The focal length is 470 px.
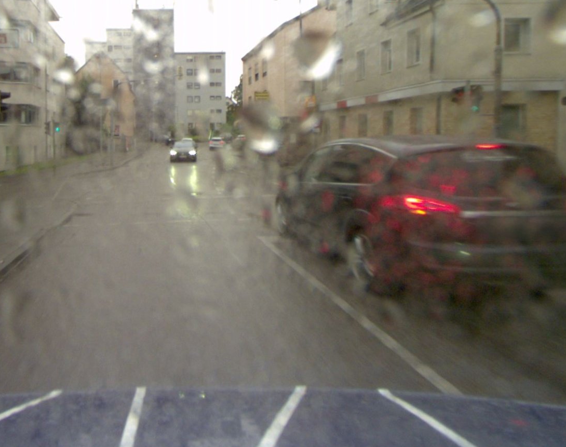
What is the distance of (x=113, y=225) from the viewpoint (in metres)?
9.82

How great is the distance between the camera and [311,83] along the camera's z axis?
112 feet

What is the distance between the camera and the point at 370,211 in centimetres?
513

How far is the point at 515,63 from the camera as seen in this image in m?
17.9

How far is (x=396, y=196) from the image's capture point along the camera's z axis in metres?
4.85

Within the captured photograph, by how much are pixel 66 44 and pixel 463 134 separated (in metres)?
37.5

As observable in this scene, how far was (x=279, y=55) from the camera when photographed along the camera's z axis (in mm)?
34619

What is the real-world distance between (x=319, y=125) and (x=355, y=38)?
5.92 metres

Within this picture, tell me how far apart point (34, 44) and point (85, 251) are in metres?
28.0

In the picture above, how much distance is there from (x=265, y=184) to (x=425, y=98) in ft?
21.0

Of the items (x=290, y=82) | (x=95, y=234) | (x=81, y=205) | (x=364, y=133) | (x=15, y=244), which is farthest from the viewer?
(x=290, y=82)

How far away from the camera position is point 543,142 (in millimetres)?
18804

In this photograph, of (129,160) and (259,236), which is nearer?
(259,236)

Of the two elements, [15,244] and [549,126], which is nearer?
[15,244]

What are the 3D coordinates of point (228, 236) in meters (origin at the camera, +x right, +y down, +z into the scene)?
(-1.04, 0.25, 8.73)

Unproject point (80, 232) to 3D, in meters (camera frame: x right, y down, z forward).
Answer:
(-4.05, 0.26, 8.99)

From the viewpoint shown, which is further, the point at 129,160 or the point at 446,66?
the point at 129,160

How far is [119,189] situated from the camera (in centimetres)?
1750

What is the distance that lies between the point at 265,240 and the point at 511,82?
42.8ft

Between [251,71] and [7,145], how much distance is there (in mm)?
24553

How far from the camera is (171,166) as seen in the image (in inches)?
1167

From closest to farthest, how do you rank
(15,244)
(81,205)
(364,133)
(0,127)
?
(15,244) → (81,205) → (364,133) → (0,127)

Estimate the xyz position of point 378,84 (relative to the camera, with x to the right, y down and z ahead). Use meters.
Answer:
(3.86, -5.99, 21.72)
